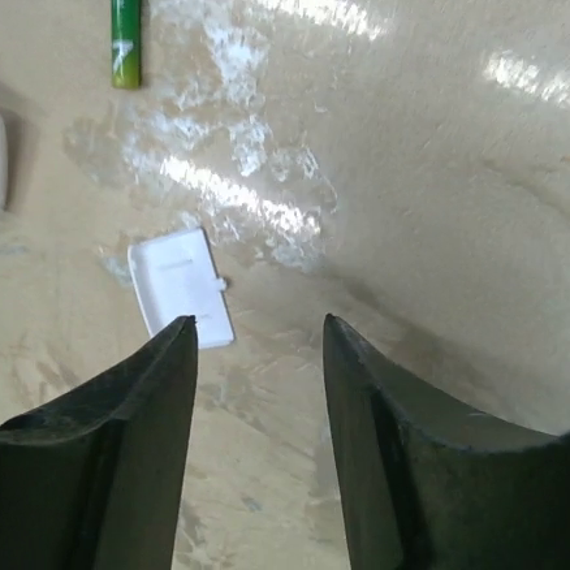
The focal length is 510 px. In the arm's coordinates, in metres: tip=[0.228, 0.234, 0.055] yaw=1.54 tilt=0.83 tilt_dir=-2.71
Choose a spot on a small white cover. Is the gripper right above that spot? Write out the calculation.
Small white cover: at (177, 281)
Spot straight below the gripper: (311, 297)
Error right in the picture: about -0.058 m
Error up in the picture: about 0.001 m
Picture right, in the arm's axes = (cos(yaw), sin(yaw)) = (cos(1.54), sin(1.54)) = (0.031, 1.000)
Picture up, in the arm's axes = (-sin(yaw), cos(yaw)) = (-1.000, 0.031)
Move = error right * picture right + error up * picture up = -0.058 * (0.031, 1.000) + 0.001 * (-1.000, 0.031) = (-0.003, -0.058) m
New position = tip + move = (0.228, 0.234) + (-0.003, -0.058) = (0.225, 0.176) m
Length of the move = sqrt((-0.003)^2 + (-0.058)^2) = 0.058 m
Lined up (within 0.02 m)? 0.058 >= 0.02, so no
